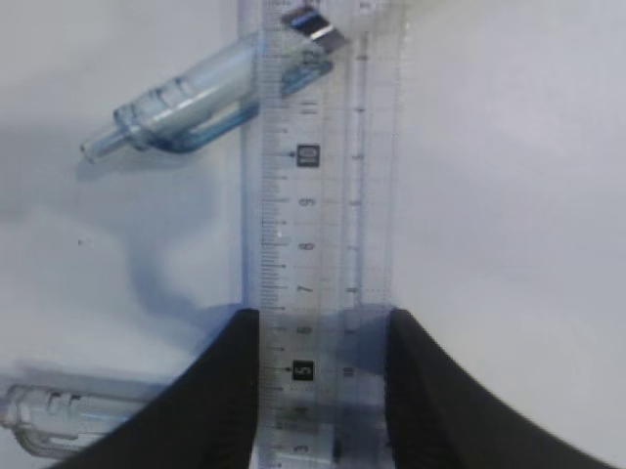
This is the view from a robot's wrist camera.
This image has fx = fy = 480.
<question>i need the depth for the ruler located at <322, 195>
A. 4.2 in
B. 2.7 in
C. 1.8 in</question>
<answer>A</answer>
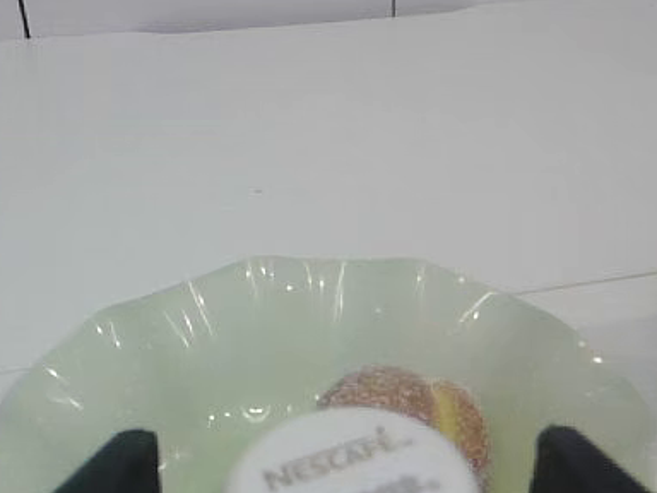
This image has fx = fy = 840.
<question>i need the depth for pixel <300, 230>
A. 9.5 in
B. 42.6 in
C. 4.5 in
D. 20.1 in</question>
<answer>D</answer>
